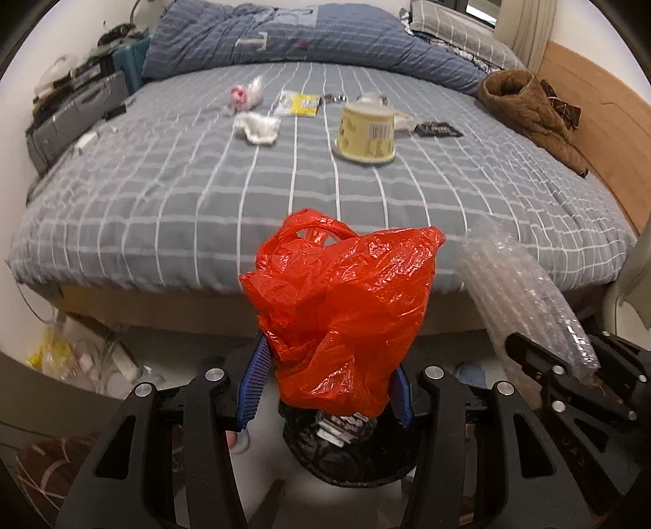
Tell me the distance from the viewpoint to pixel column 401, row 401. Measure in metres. 0.069m
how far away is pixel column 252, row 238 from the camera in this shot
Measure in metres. 0.233m
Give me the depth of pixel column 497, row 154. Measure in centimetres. 39.1cm
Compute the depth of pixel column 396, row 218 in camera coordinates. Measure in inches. 9.7in
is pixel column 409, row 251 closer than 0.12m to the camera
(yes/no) yes
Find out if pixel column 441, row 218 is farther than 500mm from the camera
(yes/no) no
